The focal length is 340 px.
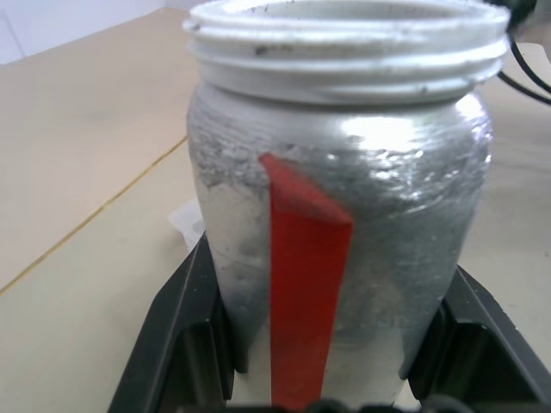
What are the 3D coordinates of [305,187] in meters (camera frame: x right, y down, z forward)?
(0.005, -0.003, 0.053)

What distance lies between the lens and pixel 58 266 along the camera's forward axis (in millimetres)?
202

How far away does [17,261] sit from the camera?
0.671 feet

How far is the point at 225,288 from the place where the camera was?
6.0 centimetres

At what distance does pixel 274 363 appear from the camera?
6.2 cm

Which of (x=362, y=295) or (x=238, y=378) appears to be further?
(x=238, y=378)

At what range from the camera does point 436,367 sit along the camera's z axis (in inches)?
2.52

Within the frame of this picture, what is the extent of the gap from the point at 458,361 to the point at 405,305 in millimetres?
19

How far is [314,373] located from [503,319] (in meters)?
0.035

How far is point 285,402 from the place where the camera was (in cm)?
6.8

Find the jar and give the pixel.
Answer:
(344, 171)

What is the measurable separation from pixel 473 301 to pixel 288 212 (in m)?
0.040

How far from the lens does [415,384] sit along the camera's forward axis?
0.225 feet

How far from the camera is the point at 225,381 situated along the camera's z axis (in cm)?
6.6

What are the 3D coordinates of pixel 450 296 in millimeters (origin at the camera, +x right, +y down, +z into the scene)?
(33, 17, 63)

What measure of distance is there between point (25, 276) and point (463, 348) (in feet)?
0.745
